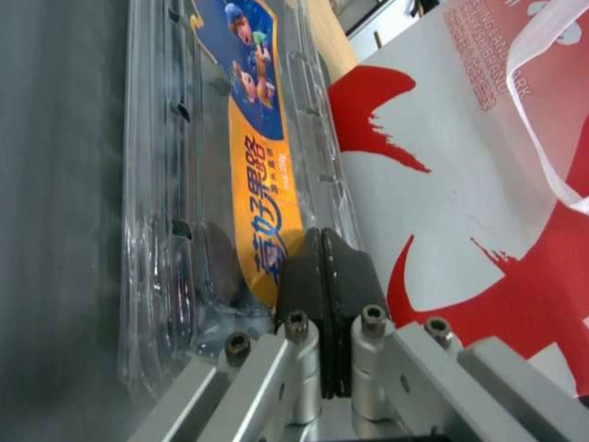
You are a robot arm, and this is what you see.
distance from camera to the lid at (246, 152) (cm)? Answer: Around 14.3 centimetres.
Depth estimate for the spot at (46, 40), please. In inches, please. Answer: It's about 4.2 inches away.
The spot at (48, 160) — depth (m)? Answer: Looks like 0.096 metres.
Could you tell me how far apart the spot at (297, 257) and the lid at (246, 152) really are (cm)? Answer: About 4.6 centimetres apart.
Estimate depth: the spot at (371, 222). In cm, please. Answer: Somewhere near 31.3 centimetres.
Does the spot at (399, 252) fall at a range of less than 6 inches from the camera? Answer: Nope
